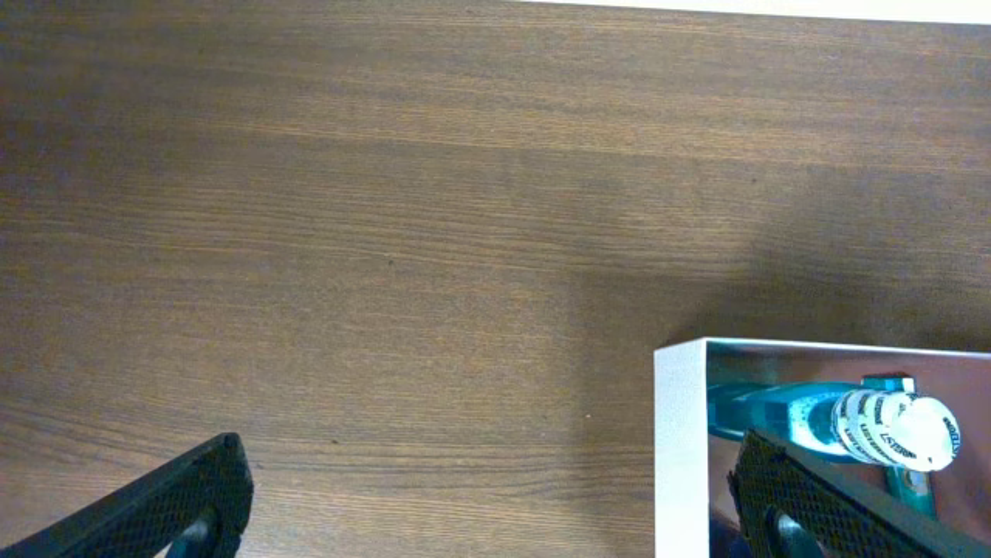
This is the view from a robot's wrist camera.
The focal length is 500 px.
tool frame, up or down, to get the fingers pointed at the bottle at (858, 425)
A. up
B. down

B

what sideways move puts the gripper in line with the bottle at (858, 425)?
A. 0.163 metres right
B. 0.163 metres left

A

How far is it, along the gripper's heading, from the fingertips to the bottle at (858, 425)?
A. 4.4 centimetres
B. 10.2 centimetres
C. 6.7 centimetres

B

